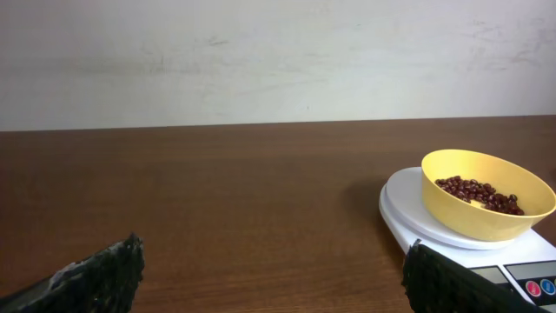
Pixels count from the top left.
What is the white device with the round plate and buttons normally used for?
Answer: Weighing things, such as ingredients
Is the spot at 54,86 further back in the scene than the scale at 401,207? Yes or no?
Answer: yes
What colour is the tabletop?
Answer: Dark brown
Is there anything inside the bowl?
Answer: Yes, small dark red beans
